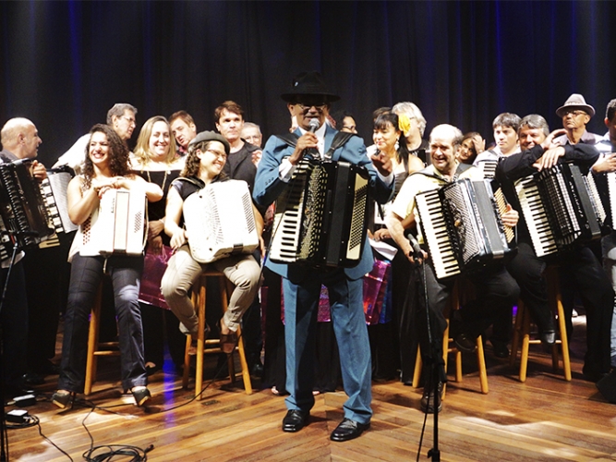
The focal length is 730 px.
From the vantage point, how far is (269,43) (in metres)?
6.95

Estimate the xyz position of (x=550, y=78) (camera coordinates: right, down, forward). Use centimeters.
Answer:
(266, -167, 790)

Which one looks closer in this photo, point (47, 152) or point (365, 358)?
point (365, 358)

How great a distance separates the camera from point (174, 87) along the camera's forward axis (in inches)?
262

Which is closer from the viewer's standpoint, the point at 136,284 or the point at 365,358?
the point at 365,358

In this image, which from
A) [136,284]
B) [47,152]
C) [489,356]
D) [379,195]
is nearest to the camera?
[379,195]

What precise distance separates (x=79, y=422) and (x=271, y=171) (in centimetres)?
174

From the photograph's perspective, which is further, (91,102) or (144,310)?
(91,102)

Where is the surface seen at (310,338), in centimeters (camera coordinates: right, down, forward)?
(1, 55, 374)

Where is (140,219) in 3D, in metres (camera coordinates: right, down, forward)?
(-0.99, -0.07, 4.30)

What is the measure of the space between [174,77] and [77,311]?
3.04 metres

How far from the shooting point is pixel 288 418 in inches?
147

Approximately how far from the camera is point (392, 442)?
3.53 metres

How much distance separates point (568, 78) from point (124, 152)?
17.7 ft

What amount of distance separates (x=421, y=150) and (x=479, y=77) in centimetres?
276

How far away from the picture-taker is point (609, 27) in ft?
25.9

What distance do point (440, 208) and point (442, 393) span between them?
107 centimetres

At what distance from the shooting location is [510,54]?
791 centimetres

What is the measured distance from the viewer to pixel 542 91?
7926 mm

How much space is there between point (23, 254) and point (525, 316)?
321 cm

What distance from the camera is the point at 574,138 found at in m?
5.76

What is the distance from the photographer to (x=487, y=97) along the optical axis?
25.7ft

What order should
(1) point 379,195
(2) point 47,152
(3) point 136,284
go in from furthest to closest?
(2) point 47,152 → (3) point 136,284 → (1) point 379,195
